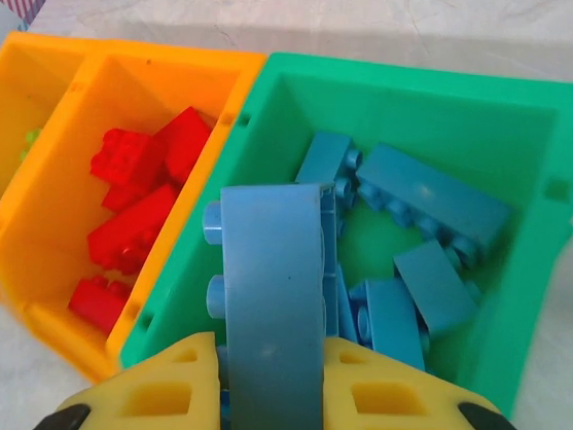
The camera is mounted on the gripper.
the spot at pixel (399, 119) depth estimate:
16.2 cm
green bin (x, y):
(435, 114)
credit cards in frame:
no
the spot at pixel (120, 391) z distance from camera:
6.5 cm
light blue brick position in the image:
(271, 300)
